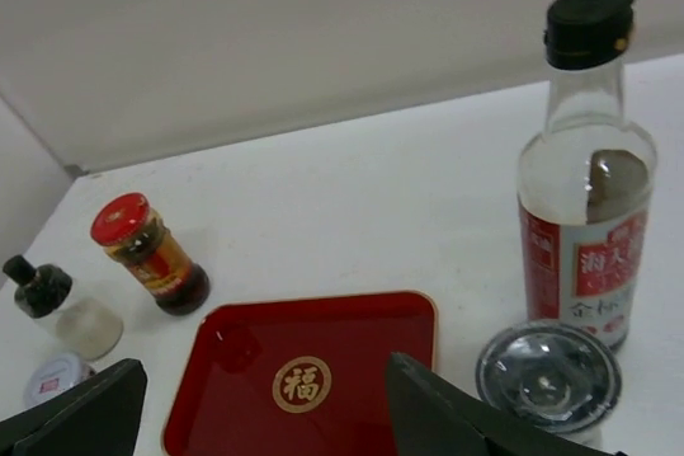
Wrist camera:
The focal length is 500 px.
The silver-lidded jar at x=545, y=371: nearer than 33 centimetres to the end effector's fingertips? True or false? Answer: True
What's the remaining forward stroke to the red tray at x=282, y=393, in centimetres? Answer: ~15 centimetres
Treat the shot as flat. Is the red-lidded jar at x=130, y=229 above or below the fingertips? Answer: Above
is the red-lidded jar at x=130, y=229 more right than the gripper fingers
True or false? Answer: False
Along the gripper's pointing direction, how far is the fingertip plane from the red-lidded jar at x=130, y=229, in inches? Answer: ~11 inches
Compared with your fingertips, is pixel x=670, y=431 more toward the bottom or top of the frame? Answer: Bottom
